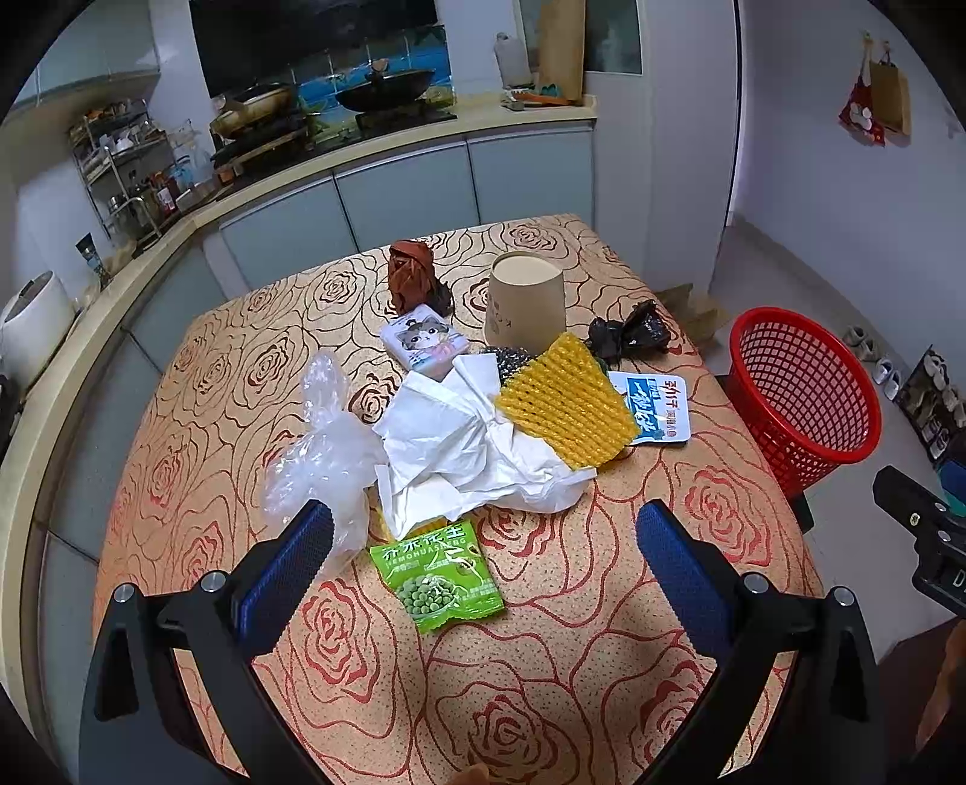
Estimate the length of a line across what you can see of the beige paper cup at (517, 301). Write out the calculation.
Physical size: about 5.5 cm
Edge pixels: (488, 298), (564, 306)
Size in the image = sqrt((564 - 488)^2 + (306 - 298)^2) = 76 px
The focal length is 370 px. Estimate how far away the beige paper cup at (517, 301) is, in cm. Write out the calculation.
Depth = focal length * physical size / size in the image = 370 * 5.5 / 76 = 26.8 cm
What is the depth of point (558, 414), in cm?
22.4
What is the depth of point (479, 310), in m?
0.363
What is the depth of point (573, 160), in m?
0.905
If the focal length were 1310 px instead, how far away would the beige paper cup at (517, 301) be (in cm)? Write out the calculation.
Depth = focal length * physical size / size in the image = 1310 * 5.5 / 76 = 94.8 cm
